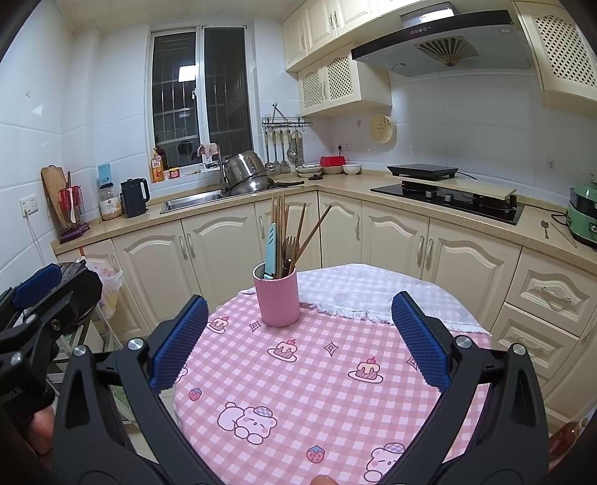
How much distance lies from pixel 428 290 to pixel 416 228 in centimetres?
48.8

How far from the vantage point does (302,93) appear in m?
1.767

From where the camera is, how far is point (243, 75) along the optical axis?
5.284 ft

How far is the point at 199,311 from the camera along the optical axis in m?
0.100

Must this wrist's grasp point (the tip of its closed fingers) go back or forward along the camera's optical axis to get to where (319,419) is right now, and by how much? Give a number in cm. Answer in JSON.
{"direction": "forward", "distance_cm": 9.8}

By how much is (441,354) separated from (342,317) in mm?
391

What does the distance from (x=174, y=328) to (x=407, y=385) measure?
1.092 feet

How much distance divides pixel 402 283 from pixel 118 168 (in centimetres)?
181.1

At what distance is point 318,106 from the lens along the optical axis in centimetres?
163.1

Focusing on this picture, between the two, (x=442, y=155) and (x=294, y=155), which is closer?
(x=442, y=155)

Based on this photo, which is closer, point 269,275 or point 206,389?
point 206,389

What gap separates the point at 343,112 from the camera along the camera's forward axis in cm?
167.7

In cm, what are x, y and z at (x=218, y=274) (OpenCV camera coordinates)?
(-48.7, 26.7, 128.9)

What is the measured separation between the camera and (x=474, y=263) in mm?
663

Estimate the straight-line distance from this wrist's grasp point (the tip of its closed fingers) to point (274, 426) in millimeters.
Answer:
243

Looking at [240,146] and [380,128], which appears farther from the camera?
[240,146]

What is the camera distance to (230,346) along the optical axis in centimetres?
37.1

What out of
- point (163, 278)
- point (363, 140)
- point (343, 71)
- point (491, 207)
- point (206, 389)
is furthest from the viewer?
point (363, 140)

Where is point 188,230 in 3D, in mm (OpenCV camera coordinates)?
(-602, 2, 1139)

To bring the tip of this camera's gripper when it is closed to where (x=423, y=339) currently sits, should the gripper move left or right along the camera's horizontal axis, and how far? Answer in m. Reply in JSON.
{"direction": "right", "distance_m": 0.048}

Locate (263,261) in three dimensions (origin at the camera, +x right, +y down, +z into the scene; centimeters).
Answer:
(-23.4, 19.7, 142.0)

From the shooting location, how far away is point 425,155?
1.286 meters

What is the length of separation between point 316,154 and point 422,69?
1.234 metres

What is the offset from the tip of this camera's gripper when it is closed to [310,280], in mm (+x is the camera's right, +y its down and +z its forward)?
(23, 90, 440)

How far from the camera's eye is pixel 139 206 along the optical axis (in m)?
1.164

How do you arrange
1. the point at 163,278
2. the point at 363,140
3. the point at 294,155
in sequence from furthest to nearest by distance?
the point at 294,155 > the point at 363,140 > the point at 163,278

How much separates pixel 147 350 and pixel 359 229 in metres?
1.218
